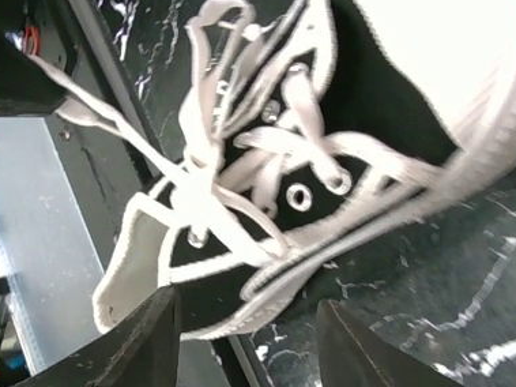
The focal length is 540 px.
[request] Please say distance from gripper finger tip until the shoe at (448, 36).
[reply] 3.6 in
